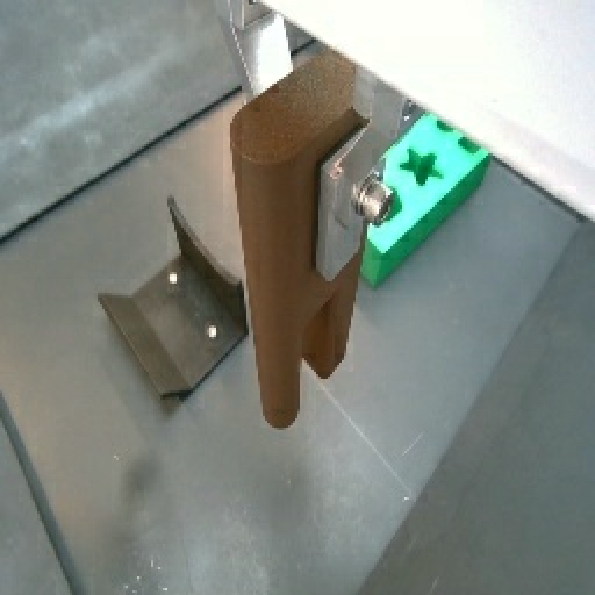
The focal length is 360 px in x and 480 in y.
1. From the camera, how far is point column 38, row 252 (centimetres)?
Approx. 44.9 cm.
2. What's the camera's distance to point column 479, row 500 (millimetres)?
Approx. 287 mm.
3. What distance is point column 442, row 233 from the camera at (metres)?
Approx. 0.474 m.
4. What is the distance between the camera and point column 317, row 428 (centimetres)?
Approx. 35.8 cm.
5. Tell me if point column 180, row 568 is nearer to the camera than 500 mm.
Yes.
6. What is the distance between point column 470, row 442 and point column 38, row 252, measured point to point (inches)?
Approx. 20.3 in.
